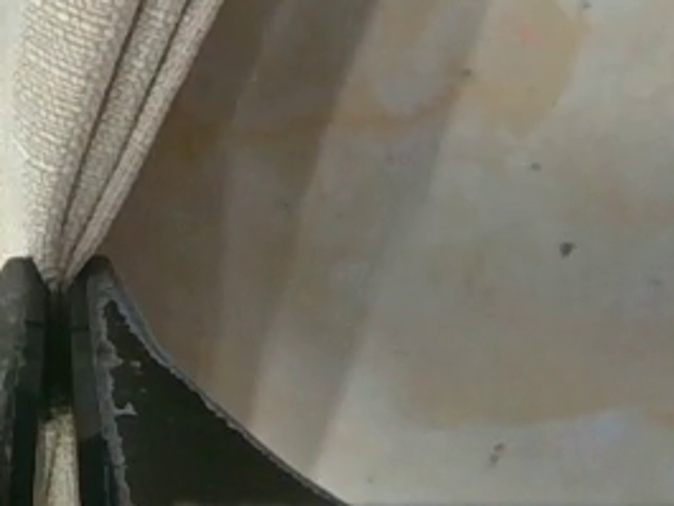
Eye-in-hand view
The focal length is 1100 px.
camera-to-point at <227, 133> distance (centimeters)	16.4
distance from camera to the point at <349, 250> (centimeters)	15.7
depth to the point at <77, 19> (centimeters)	13.1
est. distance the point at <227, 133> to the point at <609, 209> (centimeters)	5.5
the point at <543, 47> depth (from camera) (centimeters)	13.9
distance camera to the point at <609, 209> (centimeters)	13.9
